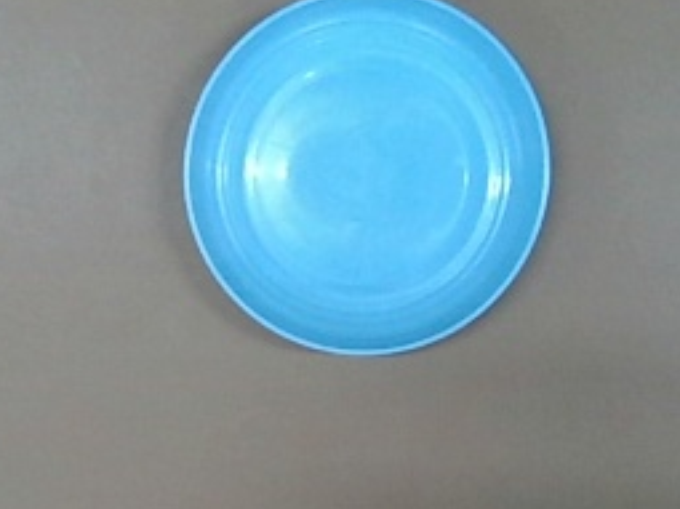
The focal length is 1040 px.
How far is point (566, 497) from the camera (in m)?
0.605
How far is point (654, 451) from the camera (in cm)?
60.0
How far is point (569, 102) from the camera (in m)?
0.579
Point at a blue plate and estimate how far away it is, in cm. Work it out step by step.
Location: (366, 147)
Edges: (237, 301), (497, 41)
Apparent size = sqrt((497 - 237)^2 + (301 - 41)^2) = 368 px
True size: about 19.8 cm
Depth = focal length * true size / apparent size = 1040 * 19.8 / 368 = 56.0 cm
